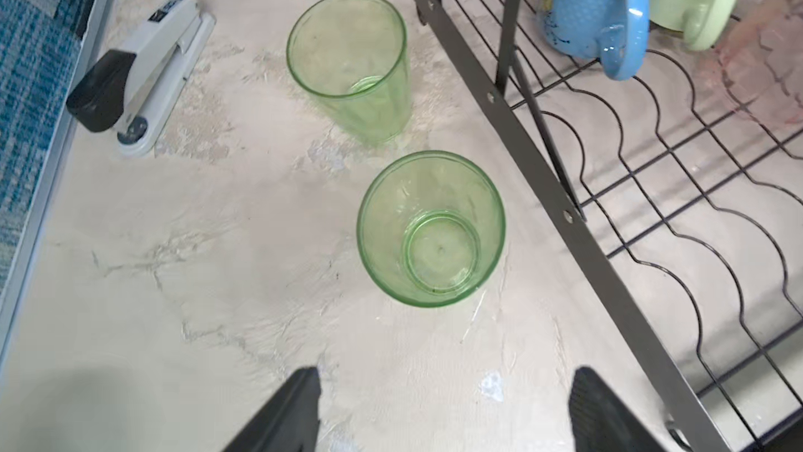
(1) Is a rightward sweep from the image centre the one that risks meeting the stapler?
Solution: No
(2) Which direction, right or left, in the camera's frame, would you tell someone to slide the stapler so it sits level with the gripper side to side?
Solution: Right
